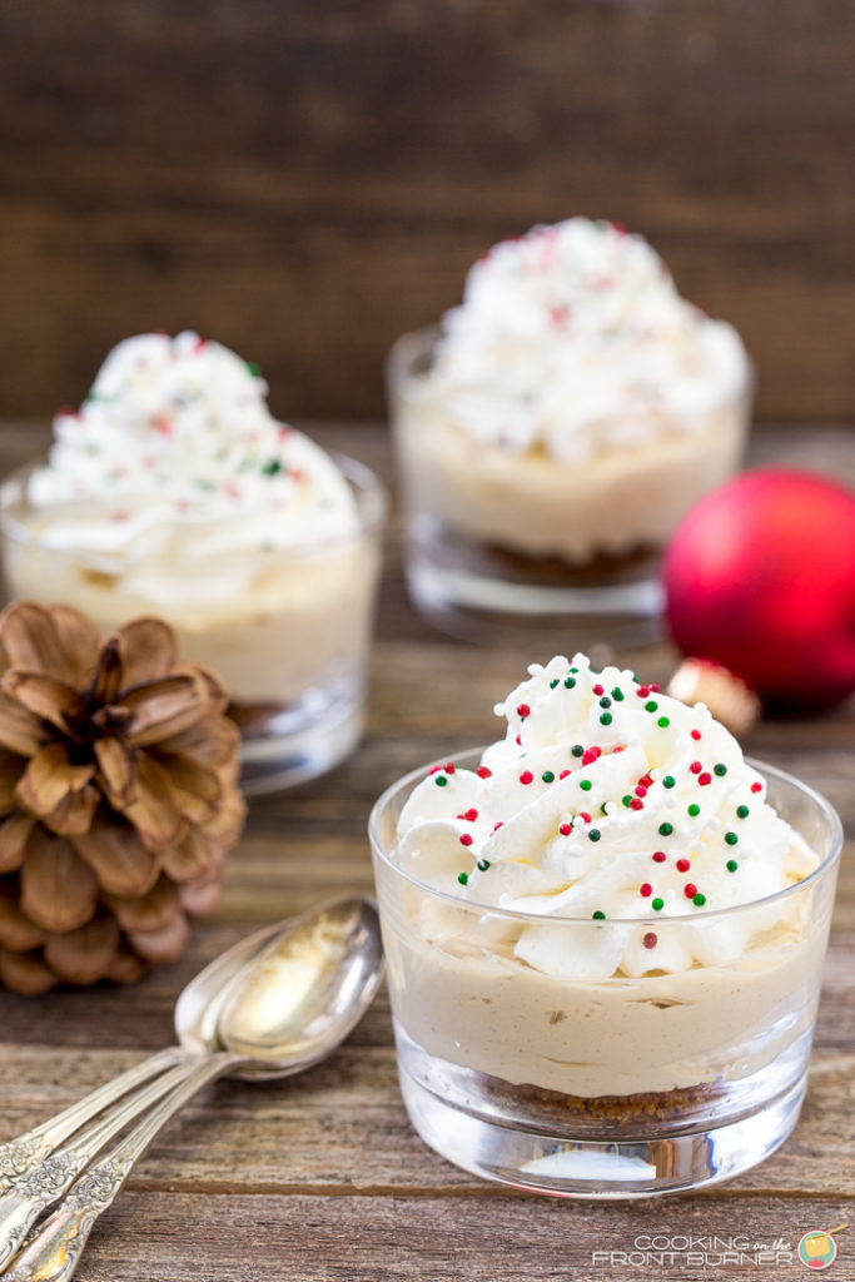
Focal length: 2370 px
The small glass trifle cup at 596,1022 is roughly 6.9 cm across.
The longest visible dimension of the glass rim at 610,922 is 7.9 cm.
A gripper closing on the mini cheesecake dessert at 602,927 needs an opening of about 7.3 cm.
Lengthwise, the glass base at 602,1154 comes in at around 5.8 cm.
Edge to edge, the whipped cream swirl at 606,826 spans 6.6 cm.
